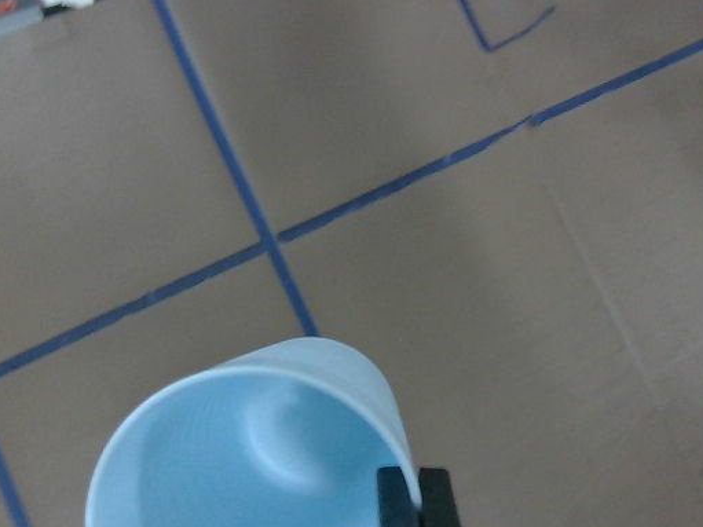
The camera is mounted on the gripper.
- Estimate the camera's range to pixel (495,465). Report lengths in mm. Answer in JSON.
- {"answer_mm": 502}
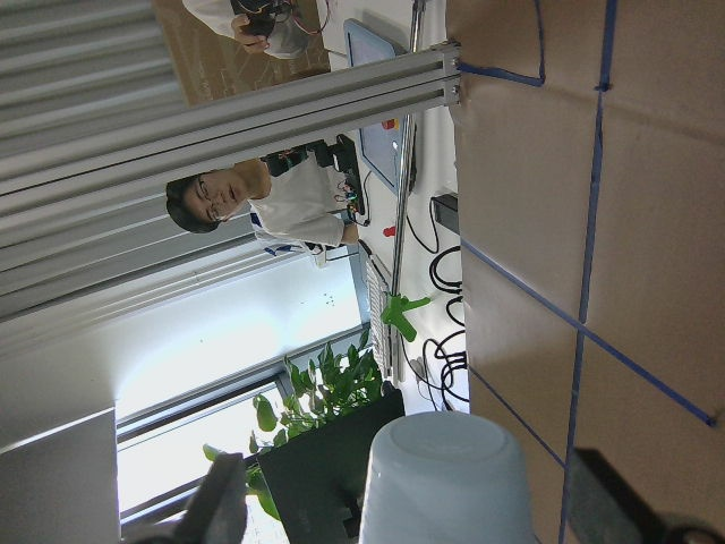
- Estimate the camera's range to pixel (568,251). Report lengths in mm. Answer in JSON.
- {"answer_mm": 542}
